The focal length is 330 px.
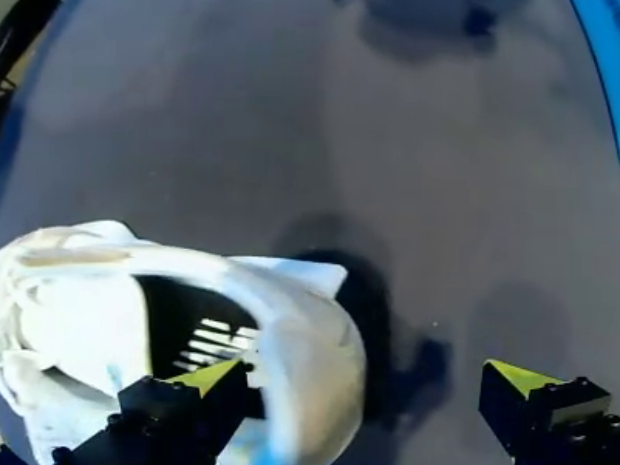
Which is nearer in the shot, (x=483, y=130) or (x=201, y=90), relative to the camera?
(x=483, y=130)

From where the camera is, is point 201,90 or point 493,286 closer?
point 493,286

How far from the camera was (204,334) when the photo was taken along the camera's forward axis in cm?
14.8

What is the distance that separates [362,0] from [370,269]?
0.211 meters

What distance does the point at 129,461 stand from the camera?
0.158 feet

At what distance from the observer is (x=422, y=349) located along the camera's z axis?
0.175 m

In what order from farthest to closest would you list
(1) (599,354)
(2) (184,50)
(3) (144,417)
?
1. (2) (184,50)
2. (1) (599,354)
3. (3) (144,417)

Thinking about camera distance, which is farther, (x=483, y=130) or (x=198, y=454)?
(x=483, y=130)

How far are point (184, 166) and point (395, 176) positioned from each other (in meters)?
0.136

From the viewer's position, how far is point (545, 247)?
175mm

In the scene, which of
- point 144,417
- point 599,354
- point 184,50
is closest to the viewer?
point 144,417

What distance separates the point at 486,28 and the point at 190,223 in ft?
0.885

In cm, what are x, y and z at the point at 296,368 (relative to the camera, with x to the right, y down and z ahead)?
(-0.4, 3.4, 7.6)

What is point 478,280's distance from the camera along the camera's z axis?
6.97 inches

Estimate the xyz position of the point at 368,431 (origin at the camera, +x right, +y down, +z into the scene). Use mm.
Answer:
(32, 122, 171)

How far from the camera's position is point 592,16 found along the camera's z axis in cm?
17.5

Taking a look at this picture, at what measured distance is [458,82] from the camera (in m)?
0.196

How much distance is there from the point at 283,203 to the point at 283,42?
123 mm

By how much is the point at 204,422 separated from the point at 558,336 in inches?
8.61

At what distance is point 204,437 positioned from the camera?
0.243 ft

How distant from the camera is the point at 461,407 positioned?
0.167 m

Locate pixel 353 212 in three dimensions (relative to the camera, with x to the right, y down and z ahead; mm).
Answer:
(25, -12, 189)

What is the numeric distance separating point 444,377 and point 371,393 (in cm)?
4.6
